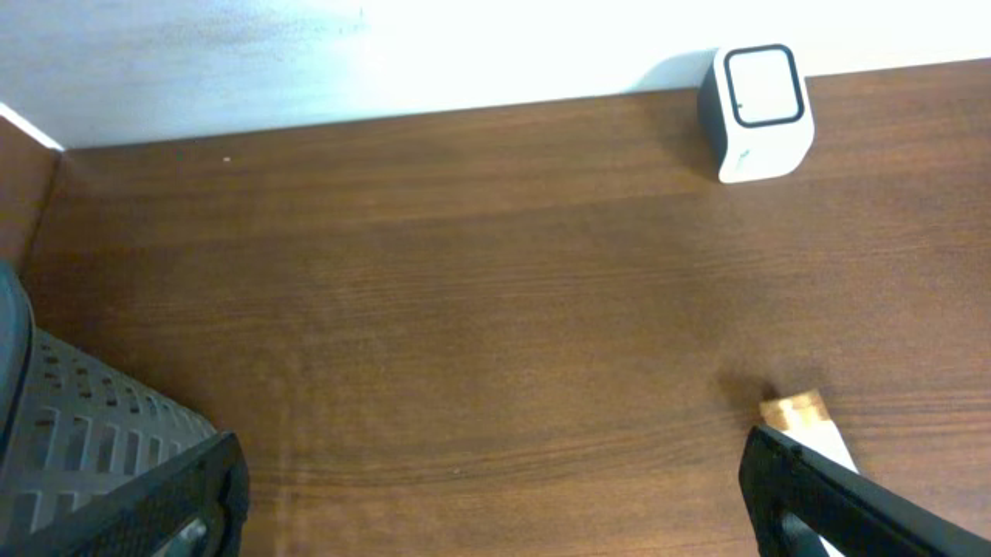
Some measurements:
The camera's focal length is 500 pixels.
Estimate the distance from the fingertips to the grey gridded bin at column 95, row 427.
29.6 centimetres.
